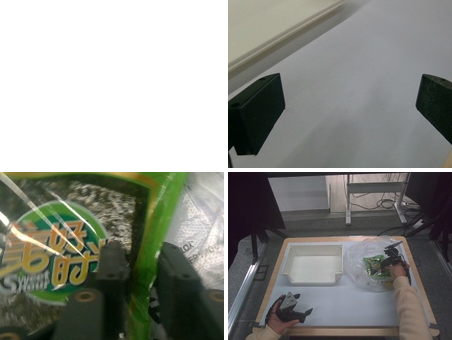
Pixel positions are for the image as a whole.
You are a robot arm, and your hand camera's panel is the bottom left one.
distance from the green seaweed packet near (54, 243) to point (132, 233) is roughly 3.1 centimeters
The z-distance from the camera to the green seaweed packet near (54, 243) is 8.9 centimeters.
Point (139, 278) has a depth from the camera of 8.7 centimeters.
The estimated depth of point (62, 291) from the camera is 8.9 centimeters.
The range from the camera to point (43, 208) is 9.0 centimeters.
